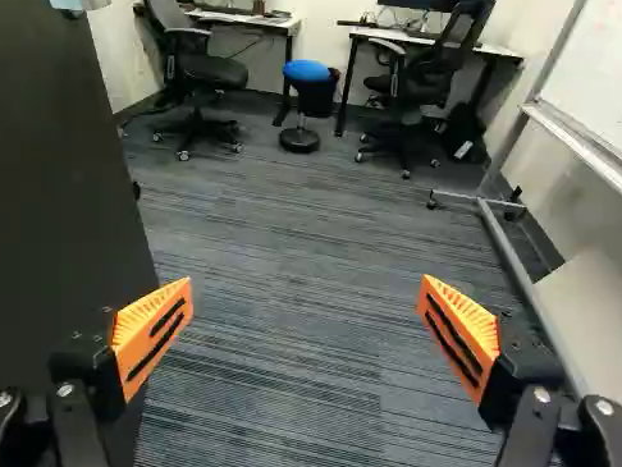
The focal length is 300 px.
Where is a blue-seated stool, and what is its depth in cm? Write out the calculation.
Position in the image: (310, 77)
Opposite edges: (307, 153), (312, 61)
Size in pixels = sqrt((312 - 307)**2 + (153 - 61)**2) = 92 px
Actual size ~ 62.0 cm
Depth = focal length * actual size / size in pixels = 300 * 62.0 / 92 = 202.2 cm
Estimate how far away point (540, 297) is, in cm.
128.6
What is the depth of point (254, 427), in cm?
88.3
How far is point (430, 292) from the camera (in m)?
0.168
